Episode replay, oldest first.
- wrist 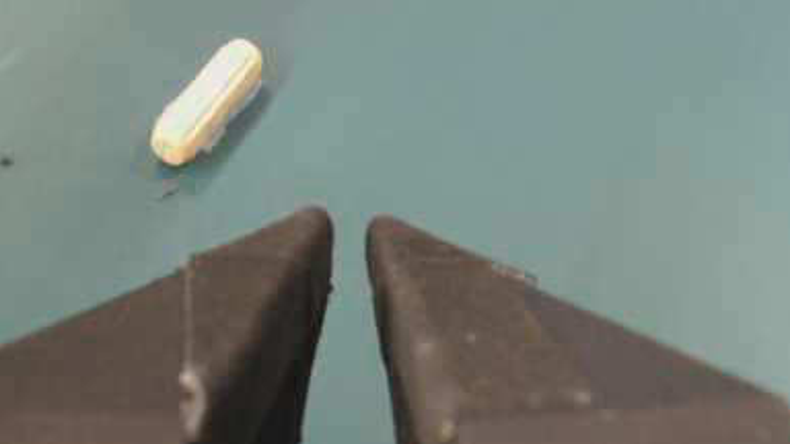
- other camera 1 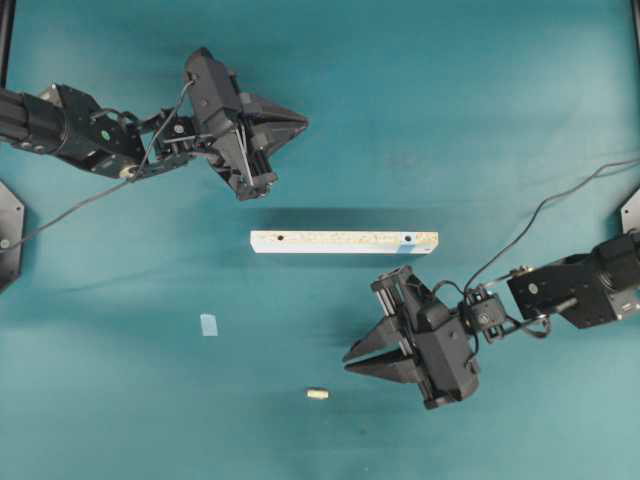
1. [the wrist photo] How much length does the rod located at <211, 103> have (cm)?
Roughly 2.7 centimetres.
